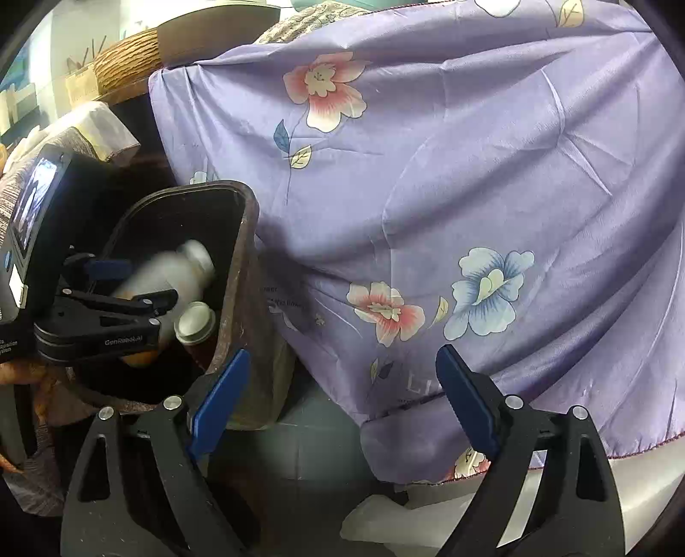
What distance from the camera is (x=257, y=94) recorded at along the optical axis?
13.97 inches

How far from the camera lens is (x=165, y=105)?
0.376 meters

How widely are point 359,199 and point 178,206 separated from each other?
0.264 m

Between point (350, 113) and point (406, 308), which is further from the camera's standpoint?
point (406, 308)

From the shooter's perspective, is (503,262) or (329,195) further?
(329,195)

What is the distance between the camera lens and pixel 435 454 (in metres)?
0.290

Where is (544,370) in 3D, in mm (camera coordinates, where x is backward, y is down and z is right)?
(-164, 79, 171)

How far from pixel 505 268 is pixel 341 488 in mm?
585

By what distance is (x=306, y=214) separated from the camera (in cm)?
39.8

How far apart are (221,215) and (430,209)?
0.281 meters

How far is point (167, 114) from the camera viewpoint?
15.29 inches

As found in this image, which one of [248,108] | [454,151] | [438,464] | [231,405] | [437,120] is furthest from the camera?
[248,108]

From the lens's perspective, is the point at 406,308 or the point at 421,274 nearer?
the point at 421,274

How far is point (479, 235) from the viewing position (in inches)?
9.57

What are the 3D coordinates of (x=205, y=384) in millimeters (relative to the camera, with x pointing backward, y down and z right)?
(-79, 38, -49)

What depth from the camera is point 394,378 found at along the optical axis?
42.0 centimetres

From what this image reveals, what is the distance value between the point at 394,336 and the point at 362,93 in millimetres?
389

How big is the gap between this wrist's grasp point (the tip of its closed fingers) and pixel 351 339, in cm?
40.2

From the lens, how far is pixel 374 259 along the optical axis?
360mm

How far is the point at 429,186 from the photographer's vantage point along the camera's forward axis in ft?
0.767

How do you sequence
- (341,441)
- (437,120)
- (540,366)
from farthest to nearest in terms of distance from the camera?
(341,441) > (437,120) > (540,366)

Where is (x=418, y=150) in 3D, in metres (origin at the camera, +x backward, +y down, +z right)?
(-0.249, -0.135, 0.080)

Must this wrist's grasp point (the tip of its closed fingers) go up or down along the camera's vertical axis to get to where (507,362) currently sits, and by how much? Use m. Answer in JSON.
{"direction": "down", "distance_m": 0.056}

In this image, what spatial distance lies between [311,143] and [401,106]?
15.9 centimetres

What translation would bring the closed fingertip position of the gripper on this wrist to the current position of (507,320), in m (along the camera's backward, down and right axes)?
(-0.095, 0.007, 0.163)

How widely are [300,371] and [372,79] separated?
659mm

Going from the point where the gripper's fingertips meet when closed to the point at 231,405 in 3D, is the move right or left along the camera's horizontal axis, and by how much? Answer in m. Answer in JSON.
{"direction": "left", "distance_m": 0.044}
